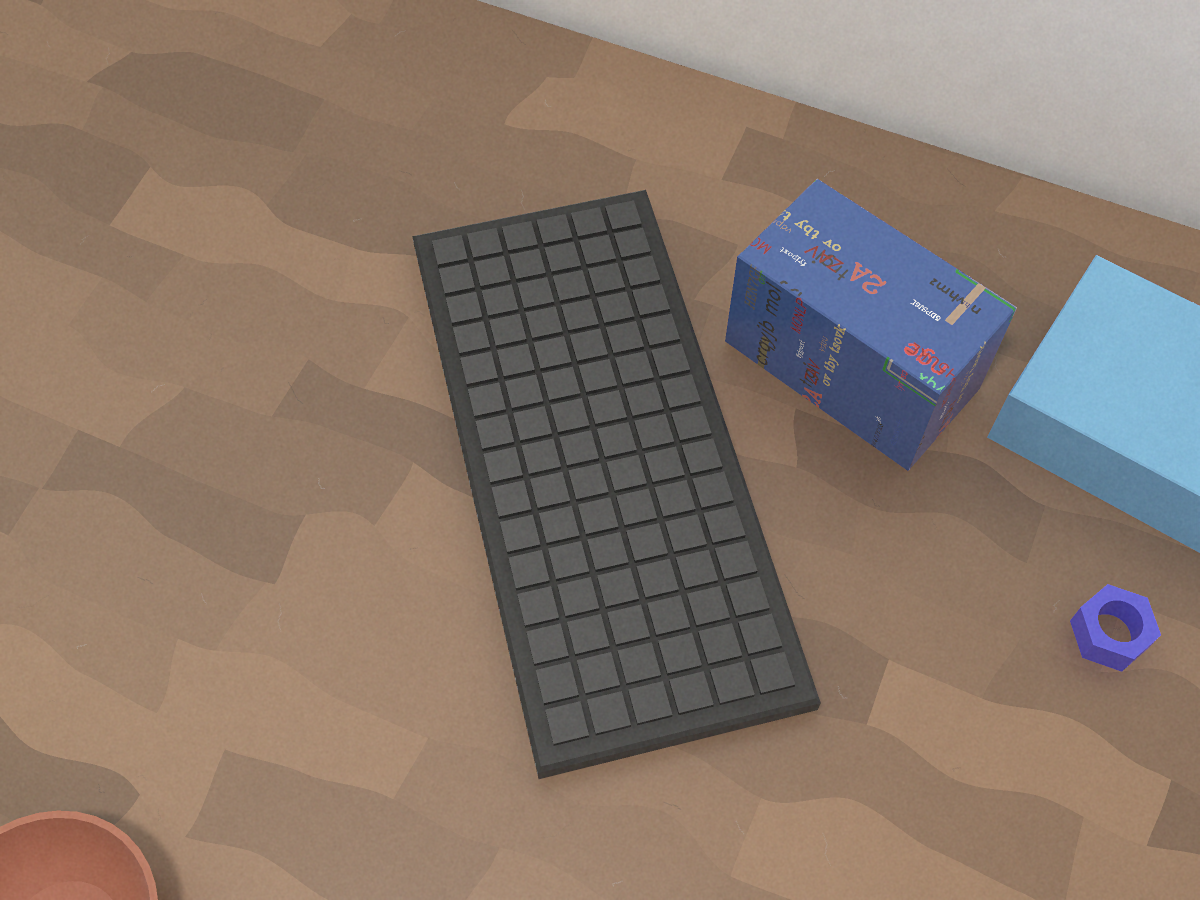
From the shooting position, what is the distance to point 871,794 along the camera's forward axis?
61.6 centimetres

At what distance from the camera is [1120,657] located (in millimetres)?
632

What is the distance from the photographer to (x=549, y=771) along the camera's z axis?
24.06 inches

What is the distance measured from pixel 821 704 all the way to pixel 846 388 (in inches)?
6.04

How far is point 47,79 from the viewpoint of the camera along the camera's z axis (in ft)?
2.687

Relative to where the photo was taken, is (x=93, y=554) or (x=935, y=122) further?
(x=935, y=122)

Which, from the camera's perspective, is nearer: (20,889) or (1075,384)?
(20,889)

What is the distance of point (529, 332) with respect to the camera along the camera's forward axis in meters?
0.717

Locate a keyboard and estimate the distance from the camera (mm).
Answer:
(606, 487), 671 mm

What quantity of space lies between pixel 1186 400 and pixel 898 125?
0.242 metres

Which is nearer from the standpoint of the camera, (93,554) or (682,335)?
(93,554)

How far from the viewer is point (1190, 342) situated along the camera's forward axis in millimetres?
679

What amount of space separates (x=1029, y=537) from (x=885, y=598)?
80mm

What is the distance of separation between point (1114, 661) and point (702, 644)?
0.620 ft

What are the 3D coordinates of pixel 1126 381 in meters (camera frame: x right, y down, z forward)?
(0.252, -0.033, 0.668)

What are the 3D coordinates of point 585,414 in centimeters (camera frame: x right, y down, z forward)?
(-0.7, -1.8, 69.0)

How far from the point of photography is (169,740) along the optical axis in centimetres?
62.8

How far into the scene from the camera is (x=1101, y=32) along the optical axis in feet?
2.289
